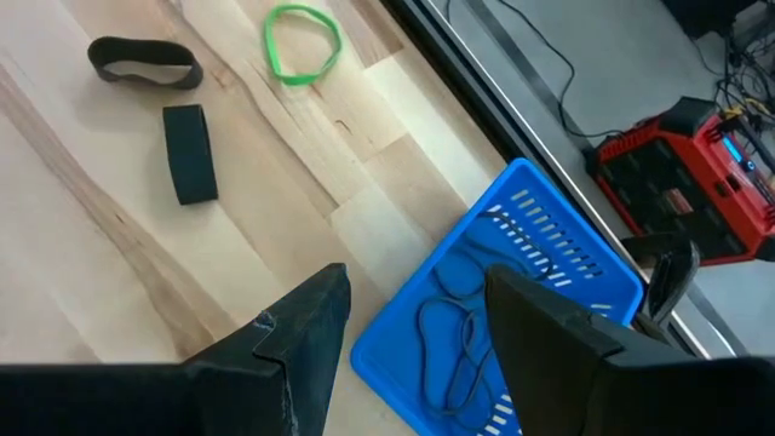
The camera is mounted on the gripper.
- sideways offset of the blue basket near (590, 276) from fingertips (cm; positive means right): +12.1
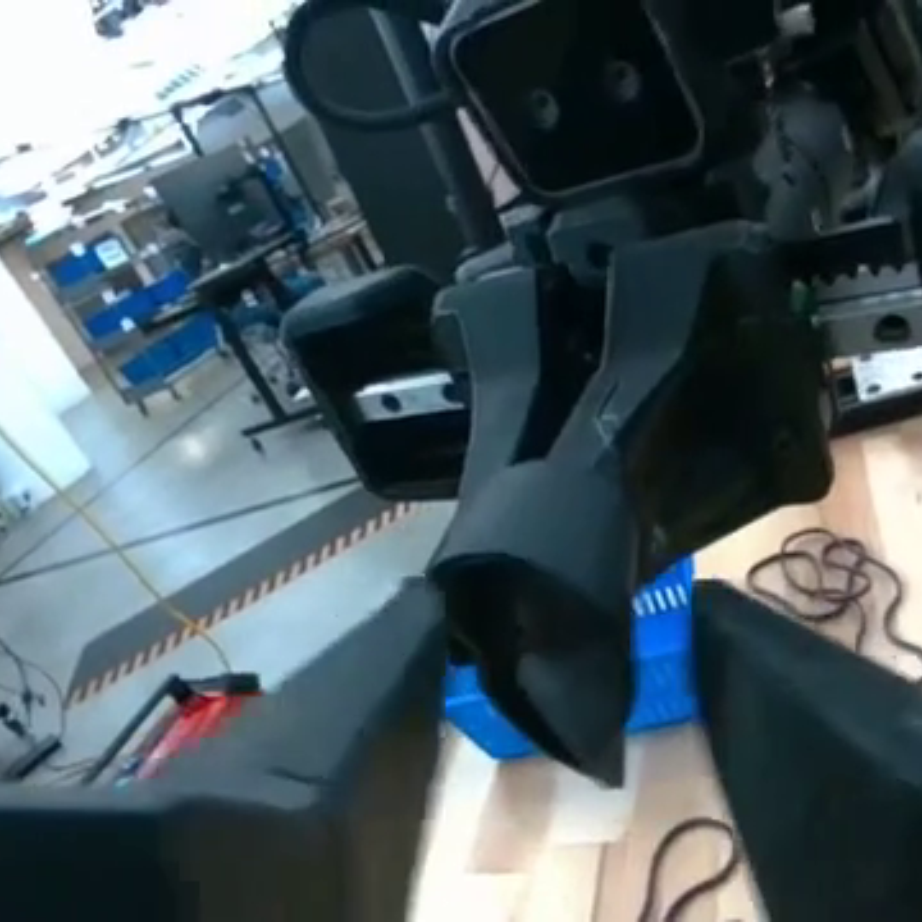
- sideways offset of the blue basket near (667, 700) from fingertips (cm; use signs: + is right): +7.7
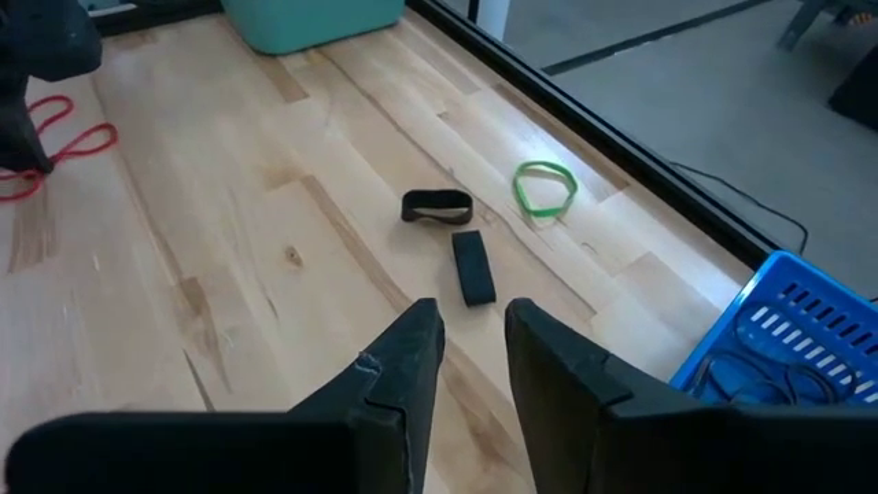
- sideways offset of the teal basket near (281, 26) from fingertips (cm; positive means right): -16.4
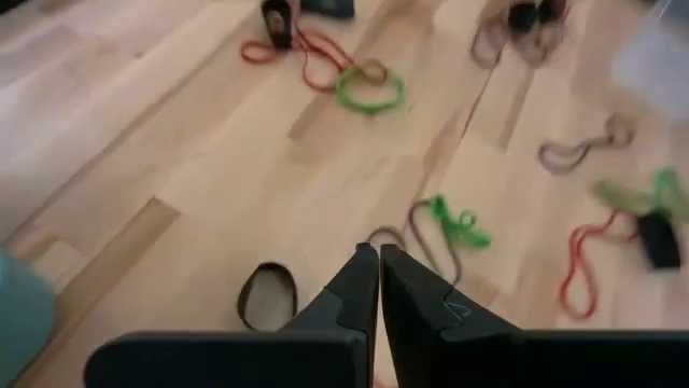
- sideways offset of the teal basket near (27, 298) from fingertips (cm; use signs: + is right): -17.1
